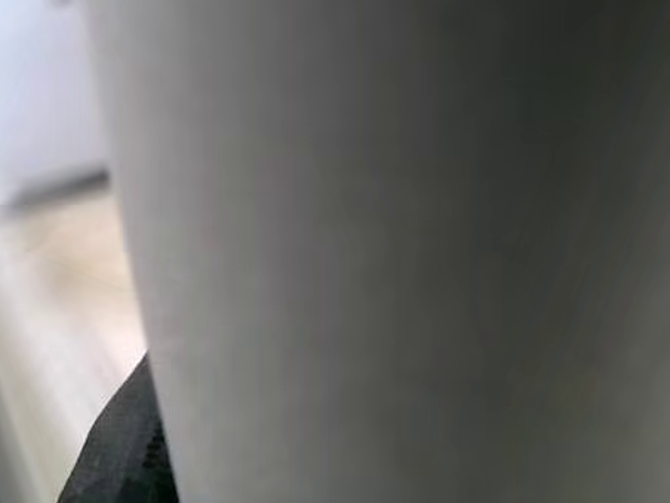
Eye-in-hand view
Prompt: Between the surface at (363, 493) and the surface at (246, 398), what's the distance?
Response: 16 mm

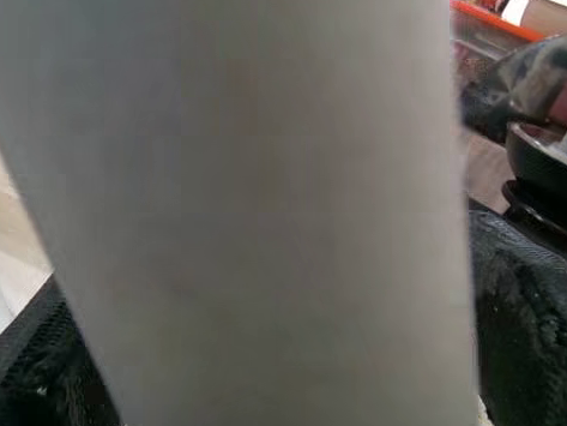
Prompt: Between the surface at (195, 365) and the surface at (44, 342), what's the distance?
Response: 20 mm

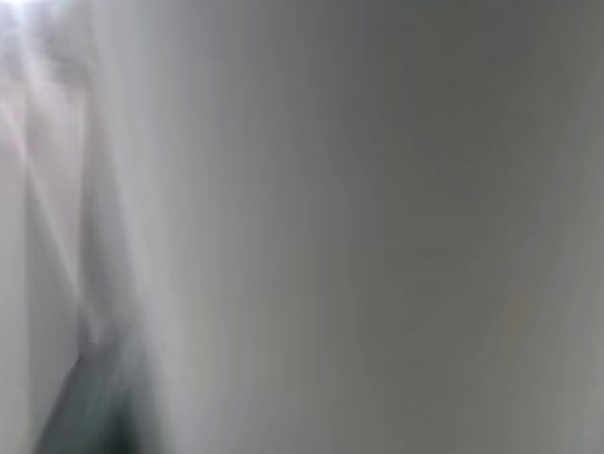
Prompt: Between the surface at (238, 173) and the surface at (244, 419), what's the distance?
Response: 30 mm

